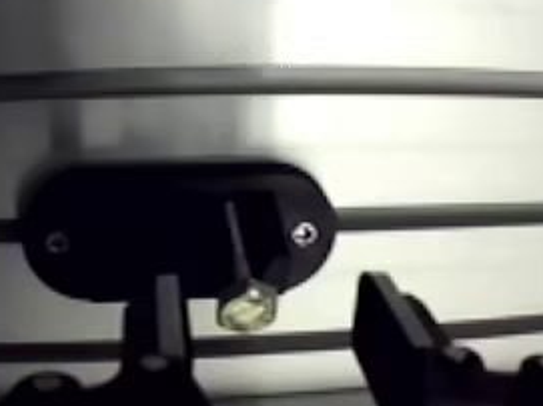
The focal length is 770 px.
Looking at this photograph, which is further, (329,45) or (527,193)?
(527,193)

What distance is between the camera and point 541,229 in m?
0.289

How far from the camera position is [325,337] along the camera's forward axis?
0.961 feet

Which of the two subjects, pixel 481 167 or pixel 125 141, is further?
pixel 481 167

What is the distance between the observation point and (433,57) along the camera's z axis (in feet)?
0.829

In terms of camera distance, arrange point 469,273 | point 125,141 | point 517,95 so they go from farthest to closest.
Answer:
point 469,273
point 517,95
point 125,141

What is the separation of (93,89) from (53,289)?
68 millimetres

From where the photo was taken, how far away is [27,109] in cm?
23.4

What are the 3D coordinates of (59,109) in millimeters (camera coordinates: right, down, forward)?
(-67, -30, 236)

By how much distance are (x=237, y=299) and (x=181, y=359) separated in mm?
80

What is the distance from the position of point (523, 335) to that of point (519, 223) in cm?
5.3

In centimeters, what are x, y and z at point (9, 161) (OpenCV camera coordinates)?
(-8.5, -1.4, 23.9)

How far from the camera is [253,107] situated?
0.248m

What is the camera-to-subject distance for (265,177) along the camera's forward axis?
0.248m

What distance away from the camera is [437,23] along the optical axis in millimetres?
249

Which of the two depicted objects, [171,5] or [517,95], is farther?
[517,95]

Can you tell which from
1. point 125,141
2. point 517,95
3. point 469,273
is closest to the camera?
point 125,141

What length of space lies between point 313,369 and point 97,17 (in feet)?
0.510

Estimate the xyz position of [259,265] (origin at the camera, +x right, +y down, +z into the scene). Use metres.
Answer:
(-0.004, 0.019, 0.233)

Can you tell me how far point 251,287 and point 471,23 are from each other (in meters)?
0.118

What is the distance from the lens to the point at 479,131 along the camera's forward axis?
0.878 ft

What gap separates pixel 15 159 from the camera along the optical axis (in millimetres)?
239

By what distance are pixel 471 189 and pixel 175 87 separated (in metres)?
0.113
